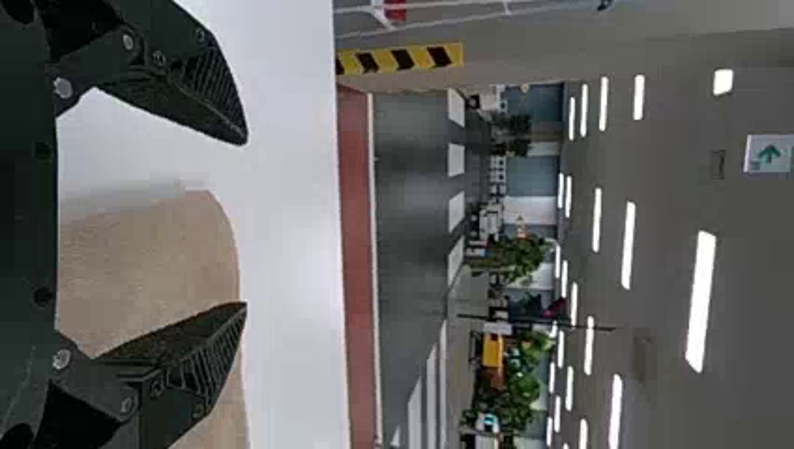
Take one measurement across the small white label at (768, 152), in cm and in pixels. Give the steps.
Real span ~ 22.5 cm
Opposite edges: (768, 135), (768, 173)
Span in pixels = 173 - 135 = 38 px
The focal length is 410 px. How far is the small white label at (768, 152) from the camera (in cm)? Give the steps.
Depth = focal length * real span / span in pixels = 410 * 22.5 / 38 = 242.8 cm
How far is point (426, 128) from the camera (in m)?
5.113
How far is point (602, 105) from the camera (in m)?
7.881
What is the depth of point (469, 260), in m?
8.841
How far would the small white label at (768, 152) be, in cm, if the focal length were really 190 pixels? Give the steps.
Depth = focal length * real span / span in pixels = 190 * 22.5 / 38 = 112.5 cm
